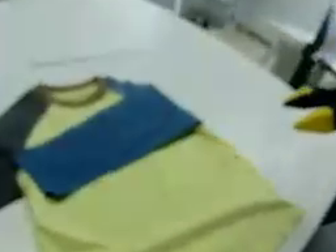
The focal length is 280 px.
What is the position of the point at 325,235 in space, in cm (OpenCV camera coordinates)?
(26.6, 16.7, 37.8)

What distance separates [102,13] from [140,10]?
224mm

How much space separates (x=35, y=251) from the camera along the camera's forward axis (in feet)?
0.780

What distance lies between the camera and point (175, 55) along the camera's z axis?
76.7cm

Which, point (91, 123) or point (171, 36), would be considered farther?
point (171, 36)

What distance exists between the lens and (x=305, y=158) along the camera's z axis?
0.552 metres

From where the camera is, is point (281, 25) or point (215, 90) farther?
point (281, 25)

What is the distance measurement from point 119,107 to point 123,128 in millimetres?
57

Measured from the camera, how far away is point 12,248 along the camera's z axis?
0.231 meters

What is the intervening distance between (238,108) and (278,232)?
1.060 ft

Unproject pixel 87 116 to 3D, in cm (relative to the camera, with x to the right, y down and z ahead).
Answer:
(-12.9, -1.6, 43.2)

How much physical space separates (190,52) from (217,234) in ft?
2.012

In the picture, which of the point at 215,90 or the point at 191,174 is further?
the point at 215,90

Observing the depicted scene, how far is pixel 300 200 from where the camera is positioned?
17.16 inches

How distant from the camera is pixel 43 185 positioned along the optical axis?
11.64 inches

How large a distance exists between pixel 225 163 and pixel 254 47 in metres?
3.955

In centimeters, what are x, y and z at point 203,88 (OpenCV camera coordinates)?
(8.4, -9.0, 65.0)

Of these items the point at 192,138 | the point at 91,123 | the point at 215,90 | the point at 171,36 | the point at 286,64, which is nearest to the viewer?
the point at 91,123

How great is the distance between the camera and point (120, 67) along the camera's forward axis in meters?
0.612

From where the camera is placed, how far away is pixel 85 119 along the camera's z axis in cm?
42.7

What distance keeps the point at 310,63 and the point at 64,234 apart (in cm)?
109.9

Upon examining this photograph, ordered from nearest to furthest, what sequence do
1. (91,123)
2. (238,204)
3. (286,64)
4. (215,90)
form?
1. (238,204)
2. (91,123)
3. (215,90)
4. (286,64)

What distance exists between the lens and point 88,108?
1.476 ft
